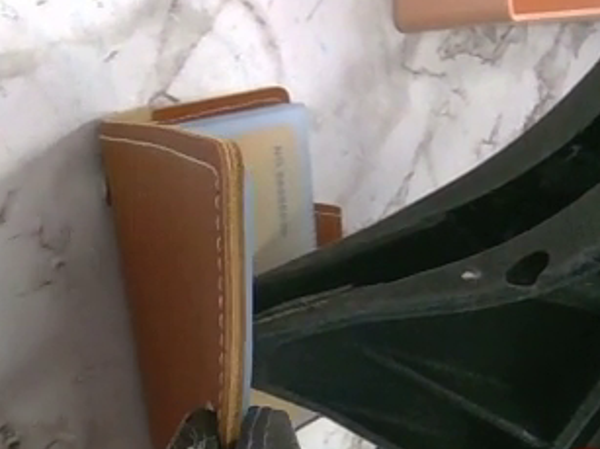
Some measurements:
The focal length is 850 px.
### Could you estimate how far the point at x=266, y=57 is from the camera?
The camera is 24.8 centimeters from the point at x=266, y=57.

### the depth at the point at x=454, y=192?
Depth: 20.7 centimeters.

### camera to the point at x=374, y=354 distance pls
I'd say 19.3 centimeters.

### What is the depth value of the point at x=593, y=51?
Maybe 53.0 centimeters.

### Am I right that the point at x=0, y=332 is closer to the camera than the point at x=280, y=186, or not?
Yes

